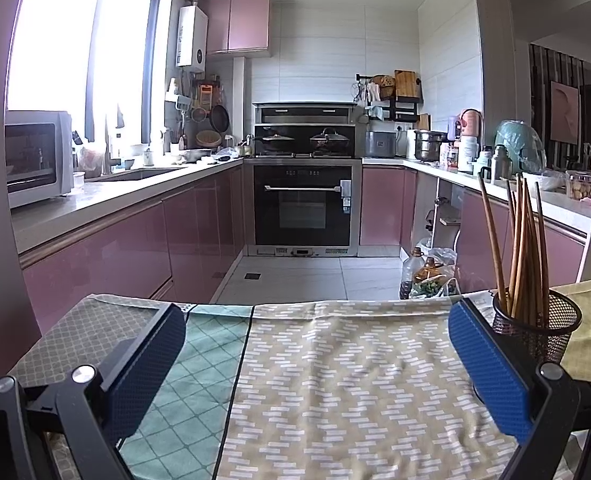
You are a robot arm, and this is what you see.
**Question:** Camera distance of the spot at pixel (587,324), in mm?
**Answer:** 314 mm.

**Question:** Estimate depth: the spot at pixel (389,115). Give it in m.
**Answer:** 2.758 m.

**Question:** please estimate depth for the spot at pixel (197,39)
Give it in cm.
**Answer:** 223.7 cm.

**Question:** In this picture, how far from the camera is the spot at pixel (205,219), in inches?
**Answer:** 67.2 in.

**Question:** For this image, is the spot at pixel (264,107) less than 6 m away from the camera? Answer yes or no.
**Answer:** Yes.

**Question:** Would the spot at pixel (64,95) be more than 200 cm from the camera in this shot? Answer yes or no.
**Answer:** No.

